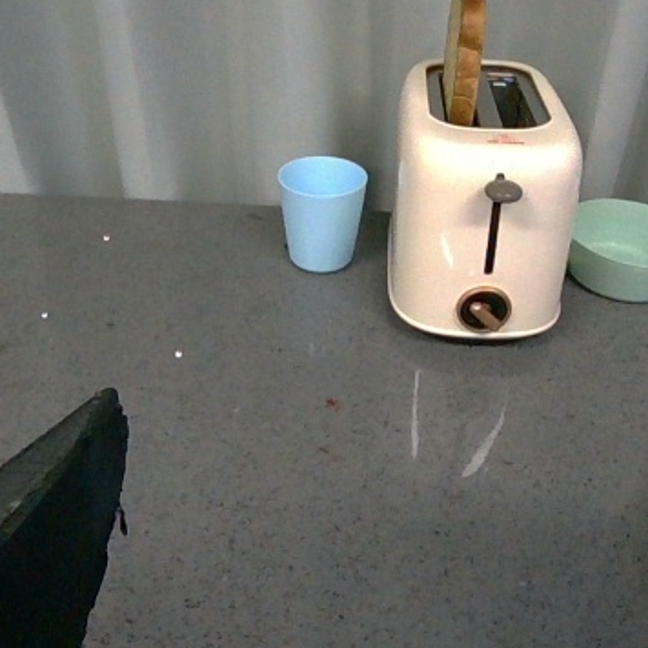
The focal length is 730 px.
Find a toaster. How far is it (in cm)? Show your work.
Location: (486, 190)
Edge pixels: (396, 193), (576, 207)
Span in the image = √((576 - 396)² + (207 - 193)²) = 181 px
Actual span ≈ 12.8 cm
Depth = focal length · actual span / span in the image = 730 · 12.8 / 181 = 51.6 cm
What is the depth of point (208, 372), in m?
0.54
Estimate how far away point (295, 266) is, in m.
0.67
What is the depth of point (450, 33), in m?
0.56
